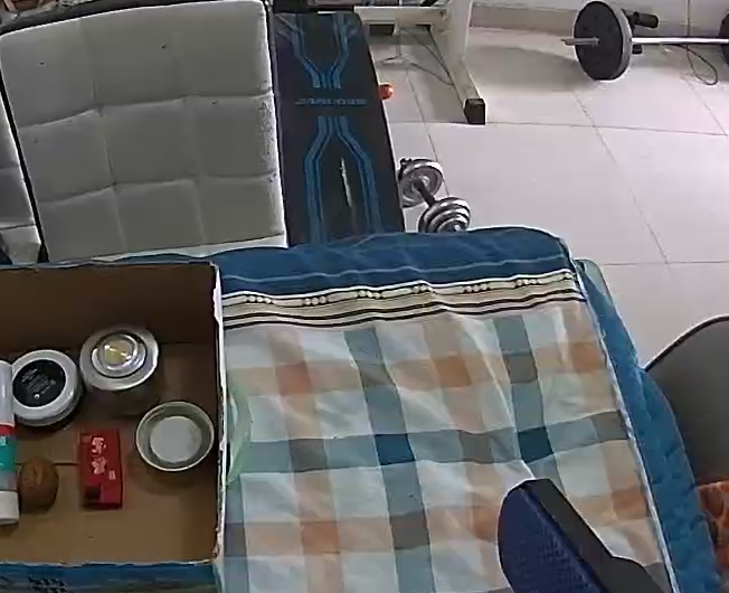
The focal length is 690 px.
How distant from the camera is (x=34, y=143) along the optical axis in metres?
0.870

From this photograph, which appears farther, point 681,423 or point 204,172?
point 204,172

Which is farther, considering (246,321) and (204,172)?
(204,172)

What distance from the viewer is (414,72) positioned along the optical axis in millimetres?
2141

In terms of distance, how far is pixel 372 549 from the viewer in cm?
49.4

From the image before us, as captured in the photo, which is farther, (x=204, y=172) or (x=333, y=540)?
(x=204, y=172)

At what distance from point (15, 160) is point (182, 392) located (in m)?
0.637

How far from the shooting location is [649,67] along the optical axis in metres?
2.336

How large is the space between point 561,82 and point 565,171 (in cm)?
47.8

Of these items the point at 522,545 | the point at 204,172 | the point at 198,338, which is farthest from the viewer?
the point at 204,172

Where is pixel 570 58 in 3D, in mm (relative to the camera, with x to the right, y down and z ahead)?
(771, -828, 2306)

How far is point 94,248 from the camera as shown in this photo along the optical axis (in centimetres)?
102.4

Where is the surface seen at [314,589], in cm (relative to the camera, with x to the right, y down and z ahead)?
(-2.9, 21.1, 46.9)

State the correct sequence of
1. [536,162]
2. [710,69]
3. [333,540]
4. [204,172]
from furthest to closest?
[710,69]
[536,162]
[204,172]
[333,540]

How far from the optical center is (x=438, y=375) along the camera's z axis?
0.589 meters

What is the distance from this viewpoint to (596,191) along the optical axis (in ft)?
6.047

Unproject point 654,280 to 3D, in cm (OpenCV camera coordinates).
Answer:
(74.7, -3.7, 165.4)

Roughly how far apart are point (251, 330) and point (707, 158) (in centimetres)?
192.9

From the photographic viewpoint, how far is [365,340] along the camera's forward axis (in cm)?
60.5

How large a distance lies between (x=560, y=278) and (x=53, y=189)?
28.17 inches

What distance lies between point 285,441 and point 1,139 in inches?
28.63

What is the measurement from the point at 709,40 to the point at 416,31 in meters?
1.230

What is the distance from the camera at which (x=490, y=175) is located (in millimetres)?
1844
